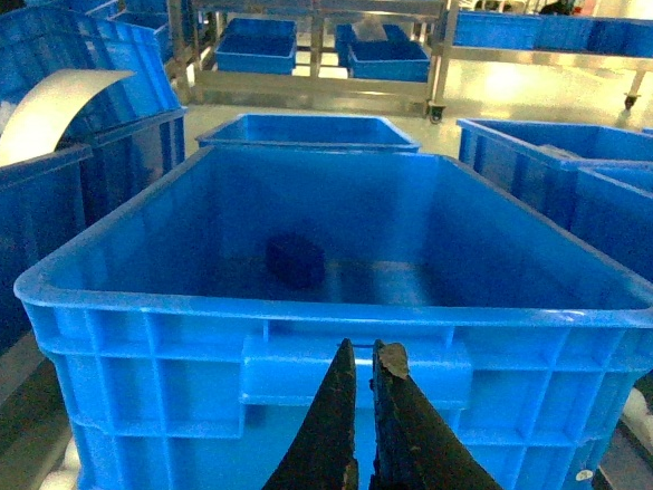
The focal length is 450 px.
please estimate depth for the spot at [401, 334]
20.5 centimeters
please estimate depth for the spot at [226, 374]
21.4 centimeters
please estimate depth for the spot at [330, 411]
7.5 centimeters
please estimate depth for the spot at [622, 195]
47.2 centimeters
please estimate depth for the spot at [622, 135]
93.7 centimeters
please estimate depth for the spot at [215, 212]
58.5 centimeters
